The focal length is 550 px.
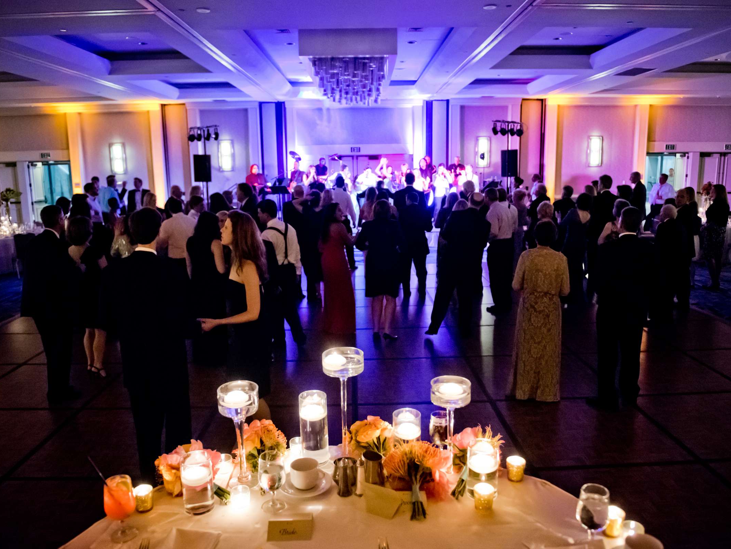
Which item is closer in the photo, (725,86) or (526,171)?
(725,86)

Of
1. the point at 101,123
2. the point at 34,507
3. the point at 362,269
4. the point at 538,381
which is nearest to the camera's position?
the point at 34,507

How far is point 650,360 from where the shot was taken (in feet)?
17.0

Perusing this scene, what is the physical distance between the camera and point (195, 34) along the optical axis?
23.5ft

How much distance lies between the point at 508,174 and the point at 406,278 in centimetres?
700

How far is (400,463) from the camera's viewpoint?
190 centimetres

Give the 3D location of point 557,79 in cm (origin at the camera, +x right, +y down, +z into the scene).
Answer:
(402, -409, 1158)

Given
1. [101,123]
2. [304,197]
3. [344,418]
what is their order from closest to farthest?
[344,418]
[304,197]
[101,123]

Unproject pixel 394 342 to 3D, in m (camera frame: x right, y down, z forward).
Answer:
(0.30, 0.70, 5.73)

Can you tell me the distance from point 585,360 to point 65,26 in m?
6.82

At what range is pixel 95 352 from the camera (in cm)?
499

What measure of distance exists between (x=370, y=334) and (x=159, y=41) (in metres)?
6.37

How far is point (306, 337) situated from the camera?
5911 mm

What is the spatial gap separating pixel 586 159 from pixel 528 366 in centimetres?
1277

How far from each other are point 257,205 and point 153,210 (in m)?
4.17

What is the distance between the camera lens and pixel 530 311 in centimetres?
411

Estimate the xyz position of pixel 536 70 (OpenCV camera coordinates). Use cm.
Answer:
(320, -381, 1036)

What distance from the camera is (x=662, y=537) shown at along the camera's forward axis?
2691 mm

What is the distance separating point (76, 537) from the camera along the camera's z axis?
6.00 feet

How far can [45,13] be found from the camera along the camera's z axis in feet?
19.5

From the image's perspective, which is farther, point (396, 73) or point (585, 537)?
point (396, 73)

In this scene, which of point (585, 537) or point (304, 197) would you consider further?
point (304, 197)

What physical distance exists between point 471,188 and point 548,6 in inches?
83.6
